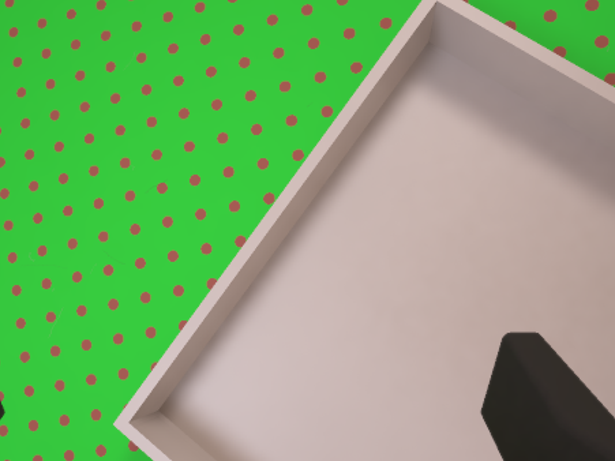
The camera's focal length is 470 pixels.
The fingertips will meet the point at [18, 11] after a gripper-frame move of 19 cm left, 6 cm up and 33 cm forward.
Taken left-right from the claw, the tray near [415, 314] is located 8 cm right.
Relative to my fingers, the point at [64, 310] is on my left.
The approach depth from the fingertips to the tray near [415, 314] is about 16 cm.
